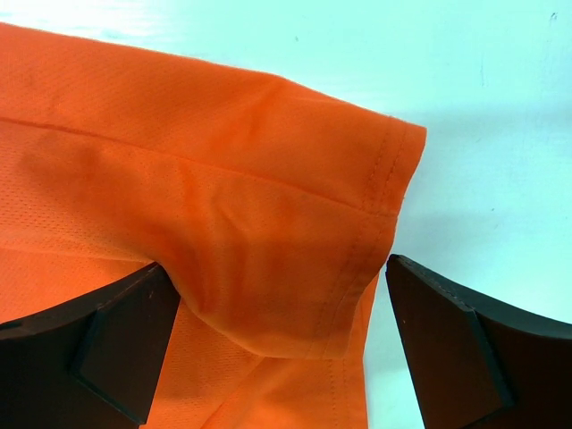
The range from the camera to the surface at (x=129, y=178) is 13.2 cm.
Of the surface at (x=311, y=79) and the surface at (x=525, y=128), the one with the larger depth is the surface at (x=525, y=128).
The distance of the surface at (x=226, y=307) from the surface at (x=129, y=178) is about 6.4 cm.
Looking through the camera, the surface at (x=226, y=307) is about 14.7 cm away.
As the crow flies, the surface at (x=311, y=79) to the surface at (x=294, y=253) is 7.1 cm.
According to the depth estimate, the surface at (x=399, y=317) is 13.3 cm from the camera.
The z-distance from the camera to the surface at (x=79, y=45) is 12.0 cm.
